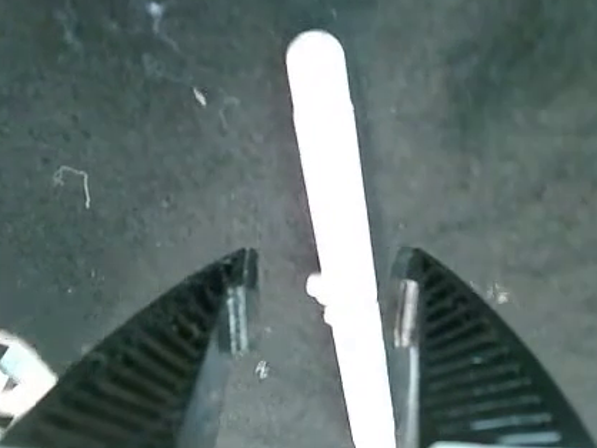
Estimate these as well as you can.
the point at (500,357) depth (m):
0.102
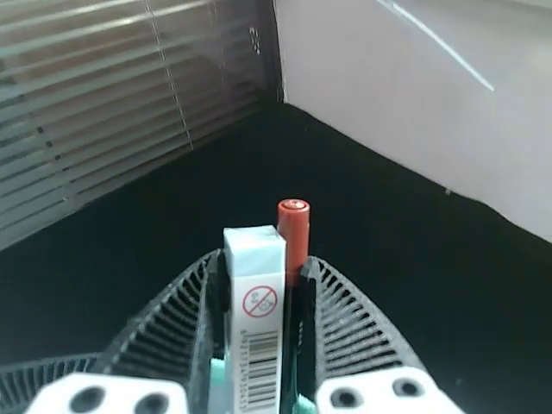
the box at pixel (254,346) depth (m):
0.118
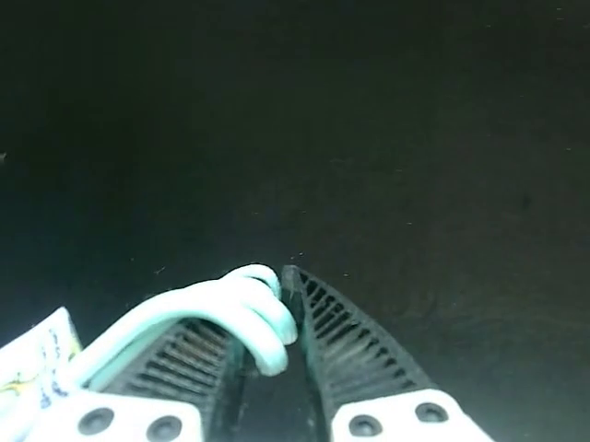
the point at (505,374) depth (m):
0.306
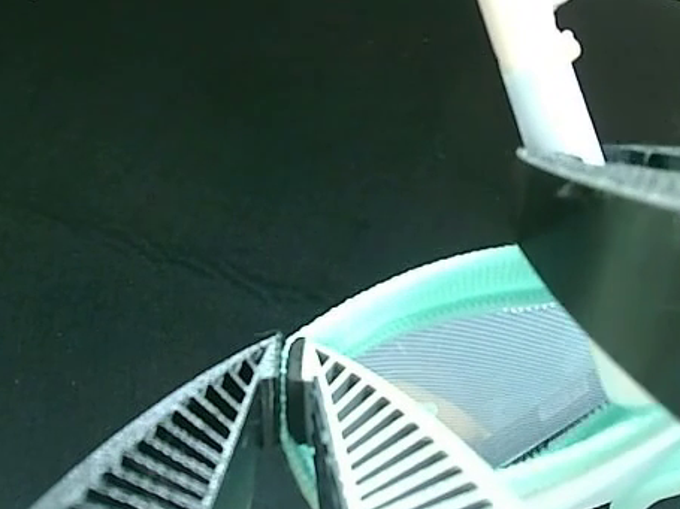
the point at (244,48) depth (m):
0.493
